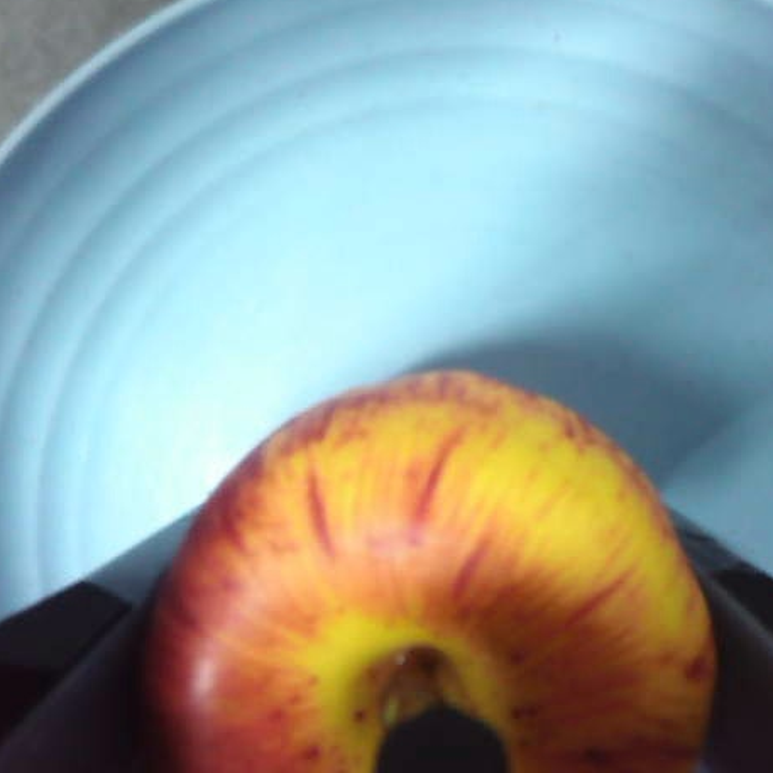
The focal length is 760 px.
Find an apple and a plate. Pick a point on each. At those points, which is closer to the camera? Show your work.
Apple: pixel (437, 540), depth ≈ 7.6 cm
Plate: pixel (621, 188), depth ≈ 13.3 cm
Compare the depths: 7.6 < 13.3
Closer: apple
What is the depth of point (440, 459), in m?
0.079
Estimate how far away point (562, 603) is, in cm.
7.8
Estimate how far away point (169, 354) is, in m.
0.138
